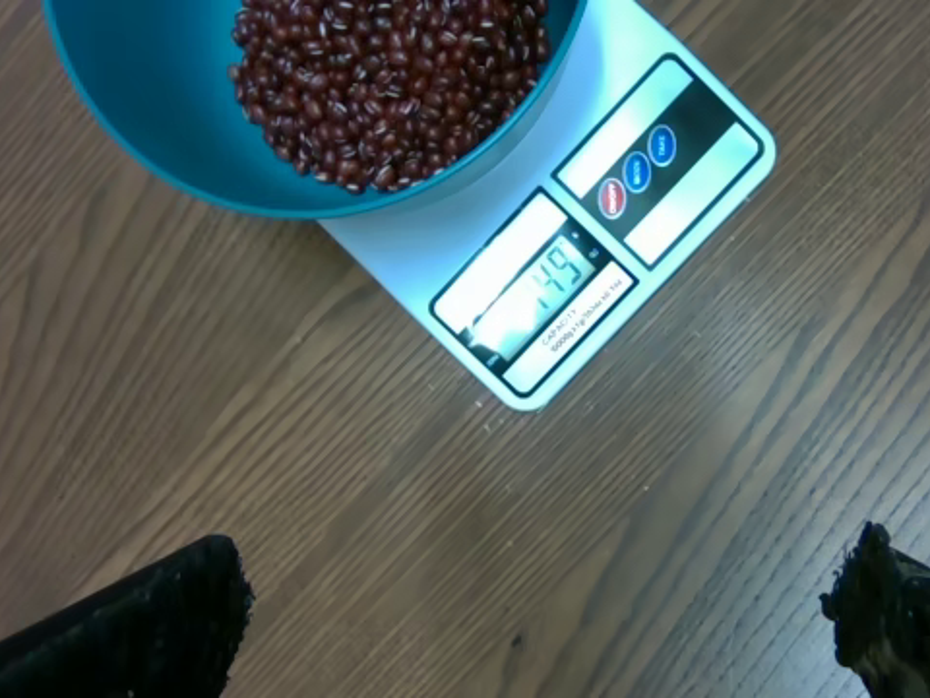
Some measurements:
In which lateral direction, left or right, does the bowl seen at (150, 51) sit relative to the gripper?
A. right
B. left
B
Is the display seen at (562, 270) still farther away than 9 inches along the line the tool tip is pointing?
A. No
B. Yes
A
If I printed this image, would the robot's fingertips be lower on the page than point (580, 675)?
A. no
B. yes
A
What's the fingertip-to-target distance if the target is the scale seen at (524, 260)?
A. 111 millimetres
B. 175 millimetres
B
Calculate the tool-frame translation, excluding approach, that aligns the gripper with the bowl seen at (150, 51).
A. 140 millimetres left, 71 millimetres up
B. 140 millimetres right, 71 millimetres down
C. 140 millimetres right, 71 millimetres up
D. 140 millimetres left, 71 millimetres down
A
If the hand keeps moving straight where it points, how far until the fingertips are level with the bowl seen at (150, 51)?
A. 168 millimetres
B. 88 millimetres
A
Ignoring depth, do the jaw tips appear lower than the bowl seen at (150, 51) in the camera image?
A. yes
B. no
A
